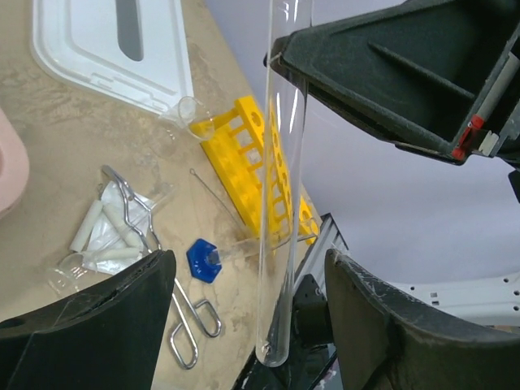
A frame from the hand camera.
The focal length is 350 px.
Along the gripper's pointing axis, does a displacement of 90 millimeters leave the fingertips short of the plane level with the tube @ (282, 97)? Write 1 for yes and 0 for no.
0
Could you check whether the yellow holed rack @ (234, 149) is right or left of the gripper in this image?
Left
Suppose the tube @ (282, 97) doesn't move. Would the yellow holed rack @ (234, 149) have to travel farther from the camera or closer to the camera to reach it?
Closer
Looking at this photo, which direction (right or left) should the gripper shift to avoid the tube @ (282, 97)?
Left
